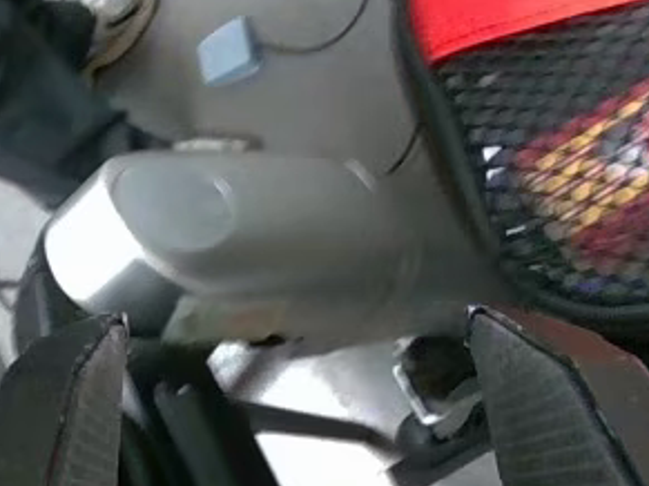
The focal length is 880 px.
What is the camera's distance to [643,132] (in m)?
0.20

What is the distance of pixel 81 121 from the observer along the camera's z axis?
984 millimetres

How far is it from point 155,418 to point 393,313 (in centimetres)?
23.9

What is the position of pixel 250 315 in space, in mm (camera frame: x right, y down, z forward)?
(-34, 33, 400)

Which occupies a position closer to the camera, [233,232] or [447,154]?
[447,154]

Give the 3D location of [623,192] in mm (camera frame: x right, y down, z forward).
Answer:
(65, -11, 203)

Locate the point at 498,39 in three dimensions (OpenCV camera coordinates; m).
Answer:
(0.042, -0.050, 0.223)

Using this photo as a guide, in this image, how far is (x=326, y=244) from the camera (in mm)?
428

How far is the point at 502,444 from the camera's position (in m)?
0.10

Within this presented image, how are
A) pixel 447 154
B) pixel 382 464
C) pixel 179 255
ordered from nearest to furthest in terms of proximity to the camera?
pixel 447 154, pixel 179 255, pixel 382 464

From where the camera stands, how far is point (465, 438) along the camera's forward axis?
87.4cm

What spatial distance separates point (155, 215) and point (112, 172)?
3.0 centimetres

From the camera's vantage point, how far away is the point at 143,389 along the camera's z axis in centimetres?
29.3

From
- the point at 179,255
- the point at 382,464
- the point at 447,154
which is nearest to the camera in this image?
the point at 447,154

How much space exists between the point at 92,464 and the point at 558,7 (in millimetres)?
177

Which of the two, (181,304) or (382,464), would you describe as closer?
(181,304)

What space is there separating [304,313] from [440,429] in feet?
1.50

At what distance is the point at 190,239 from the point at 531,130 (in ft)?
0.61

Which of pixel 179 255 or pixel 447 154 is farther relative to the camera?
pixel 179 255

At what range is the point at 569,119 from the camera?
8.31 inches

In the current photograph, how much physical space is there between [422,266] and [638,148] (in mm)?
306

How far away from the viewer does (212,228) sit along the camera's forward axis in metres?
0.38

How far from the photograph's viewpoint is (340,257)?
437 mm
